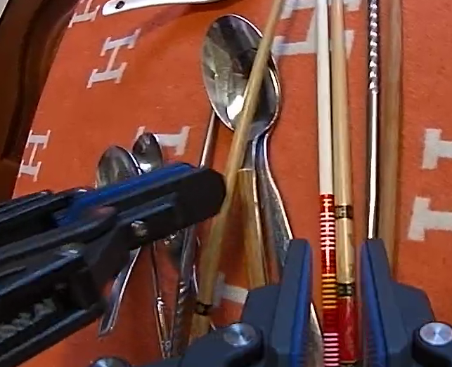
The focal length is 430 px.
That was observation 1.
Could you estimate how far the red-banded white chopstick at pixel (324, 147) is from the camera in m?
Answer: 0.176
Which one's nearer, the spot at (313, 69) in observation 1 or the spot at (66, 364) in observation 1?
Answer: spot at (313, 69) in observation 1
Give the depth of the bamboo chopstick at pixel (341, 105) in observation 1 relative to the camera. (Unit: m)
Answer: 0.176
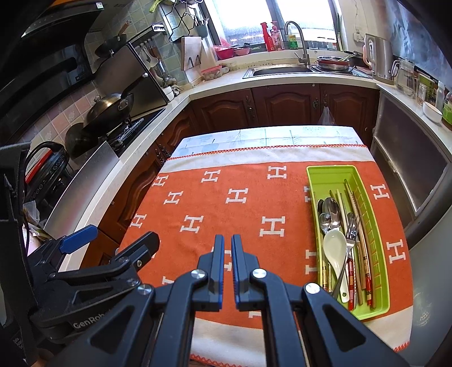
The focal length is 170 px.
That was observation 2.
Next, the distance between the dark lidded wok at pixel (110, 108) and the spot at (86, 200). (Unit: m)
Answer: 0.401
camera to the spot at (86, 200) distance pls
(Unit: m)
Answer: 0.390
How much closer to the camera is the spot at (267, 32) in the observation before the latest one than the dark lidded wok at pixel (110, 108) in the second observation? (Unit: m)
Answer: 0.328
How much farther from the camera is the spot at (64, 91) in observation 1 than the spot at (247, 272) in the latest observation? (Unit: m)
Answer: 0.268
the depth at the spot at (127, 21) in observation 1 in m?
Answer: 0.317
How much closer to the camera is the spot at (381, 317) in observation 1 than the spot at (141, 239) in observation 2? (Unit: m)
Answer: 0.037
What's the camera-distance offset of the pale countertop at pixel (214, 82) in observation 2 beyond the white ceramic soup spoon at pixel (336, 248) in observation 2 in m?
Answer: 0.697
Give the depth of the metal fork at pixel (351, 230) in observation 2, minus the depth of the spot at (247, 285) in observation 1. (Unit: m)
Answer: 0.058
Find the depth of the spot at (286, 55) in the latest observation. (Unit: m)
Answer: 0.931
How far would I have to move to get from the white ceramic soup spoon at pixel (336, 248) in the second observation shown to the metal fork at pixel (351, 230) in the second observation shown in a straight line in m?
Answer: 0.058
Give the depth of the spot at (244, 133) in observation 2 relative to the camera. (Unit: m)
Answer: 0.577
